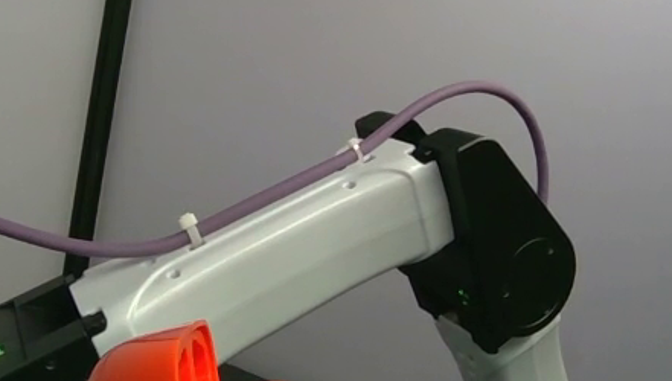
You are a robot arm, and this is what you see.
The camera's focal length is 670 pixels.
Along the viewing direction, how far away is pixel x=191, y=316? roughly 27.5 cm
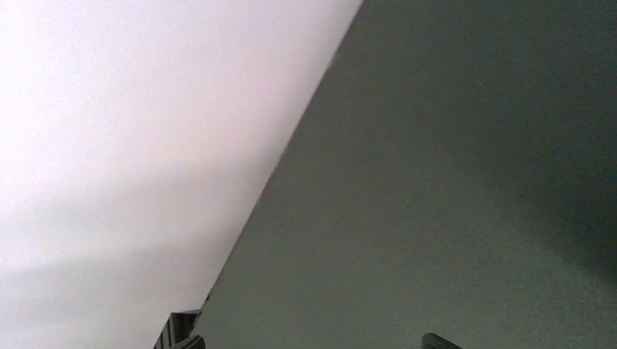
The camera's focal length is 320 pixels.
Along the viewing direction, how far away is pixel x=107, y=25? roughly 29.3 cm
